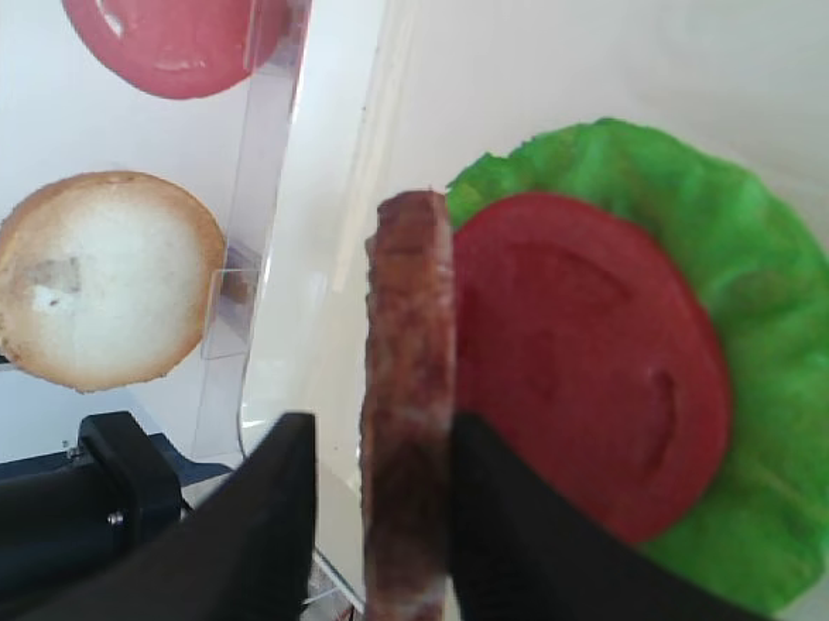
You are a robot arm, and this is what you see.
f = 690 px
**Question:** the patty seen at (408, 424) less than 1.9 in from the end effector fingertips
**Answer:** yes

